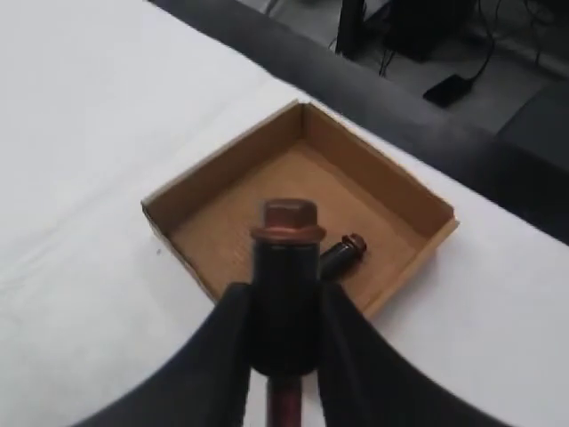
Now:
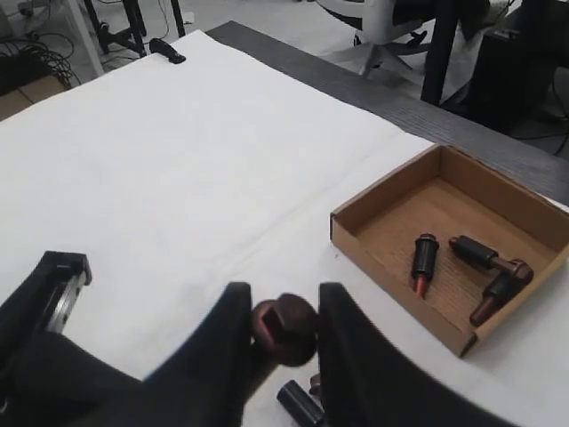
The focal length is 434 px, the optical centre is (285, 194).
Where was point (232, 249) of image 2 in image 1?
[19, 246]
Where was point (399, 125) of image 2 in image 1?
[268, 68]
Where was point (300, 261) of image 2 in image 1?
[110, 260]
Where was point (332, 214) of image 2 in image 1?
[143, 205]
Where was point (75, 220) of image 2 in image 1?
out of view
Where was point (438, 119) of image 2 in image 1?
[316, 60]
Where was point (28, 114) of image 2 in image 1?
out of view
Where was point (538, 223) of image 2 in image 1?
[403, 205]
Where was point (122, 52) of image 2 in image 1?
out of view
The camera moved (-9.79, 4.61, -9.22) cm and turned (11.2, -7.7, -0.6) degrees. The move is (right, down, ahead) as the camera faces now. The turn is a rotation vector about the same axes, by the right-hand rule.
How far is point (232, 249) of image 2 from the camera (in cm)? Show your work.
In image 1: (19, 246)
Lens distortion: small
With the camera's turn undone = (19, 246) rotated by (-11.2, 7.7, 0.6) degrees = (84, 326)
Disparity in x = 84 - 232 = -148 px
Pixels from centre = 84 - 285 = -201 px
Depth = (focal length × move right - pixels from centre × move ahead) / disparity = (434 × (-9.79) - (-201) × (-9.22)) / (-148) = (-4248.86 - 1853.22) / (-148) = -6102.08 / (-148) = 41.2 cm
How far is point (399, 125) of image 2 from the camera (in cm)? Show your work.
In image 1: (268, 68)
Lens distortion: small
With the camera's turn undone = (268, 68) rotated by (-11.2, 7.7, 0.6) degrees = (327, 156)
Disparity in x = 327 - 399 = -72 px
Pixels from centre = 327 - 285 = 42 px
Depth = (focal length × move right - pixels from centre × move ahead) / disparity = (434 × (-9.79) - 42 × (-9.22)) / (-72) = (-4248.86 - (-387.24)) / (-72) = -3861.62 / (-72) = 53.6 cm
